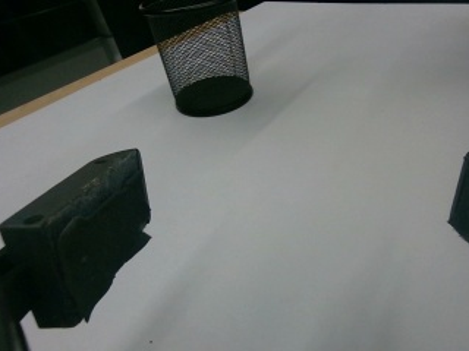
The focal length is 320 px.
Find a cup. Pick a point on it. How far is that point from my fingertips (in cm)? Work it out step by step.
Where the fingertips would meet: pixel (305, 181), depth ≈ 11.2 cm
Cup: pixel (202, 62), depth ≈ 28.8 cm
Forward = object depth - fingertip depth = 28.8 - 11.2 = 17.6 cm
Right of the fingertips ≈ -7.7 cm
Down from the fingertips ≈ -10.5 cm
Straight-line distance = √(forward² + right² + down²) = √(17.6² + (-7.7)² + (-10.5)²) = 21.9 cm
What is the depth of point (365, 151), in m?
0.24
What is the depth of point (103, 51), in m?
1.65
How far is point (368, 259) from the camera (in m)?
0.17
